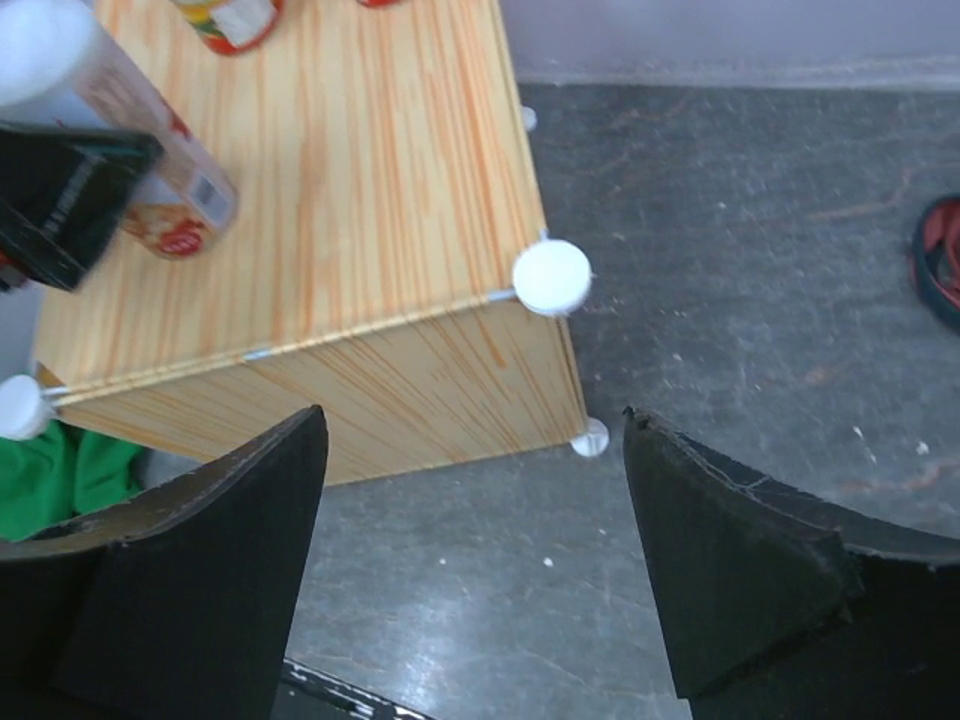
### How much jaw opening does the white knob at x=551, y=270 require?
around 3.5 cm

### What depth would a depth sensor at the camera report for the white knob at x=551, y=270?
around 26.8 cm

